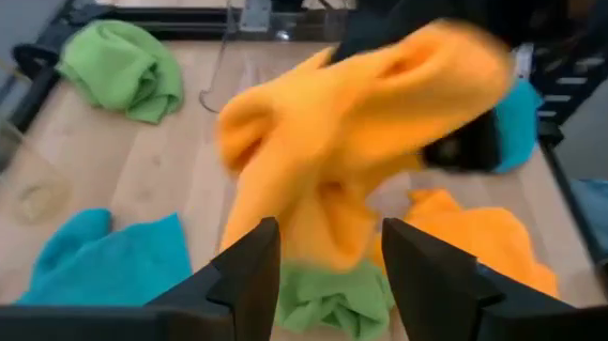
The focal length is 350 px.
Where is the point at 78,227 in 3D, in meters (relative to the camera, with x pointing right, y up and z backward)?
(-0.246, -0.062, -0.369)

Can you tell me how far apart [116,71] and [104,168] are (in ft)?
0.463

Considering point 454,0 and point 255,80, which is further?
point 255,80

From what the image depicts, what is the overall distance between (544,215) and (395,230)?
420mm

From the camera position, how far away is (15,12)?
84.18 inches

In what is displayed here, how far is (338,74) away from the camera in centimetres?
16.0

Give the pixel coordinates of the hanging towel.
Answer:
(350, 166)

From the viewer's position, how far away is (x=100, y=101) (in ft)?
1.613

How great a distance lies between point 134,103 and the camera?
0.505 meters

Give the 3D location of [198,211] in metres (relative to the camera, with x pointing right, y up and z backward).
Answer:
(-0.129, -0.050, -0.420)

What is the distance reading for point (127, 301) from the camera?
31.1cm

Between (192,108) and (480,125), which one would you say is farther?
(192,108)

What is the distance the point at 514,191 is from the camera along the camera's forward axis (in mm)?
440

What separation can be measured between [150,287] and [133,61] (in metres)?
0.328

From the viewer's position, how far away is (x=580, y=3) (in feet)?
0.503

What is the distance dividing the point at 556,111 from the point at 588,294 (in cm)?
49.8

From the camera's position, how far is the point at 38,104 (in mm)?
519

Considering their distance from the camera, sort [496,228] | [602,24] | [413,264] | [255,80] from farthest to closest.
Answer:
[602,24], [255,80], [496,228], [413,264]
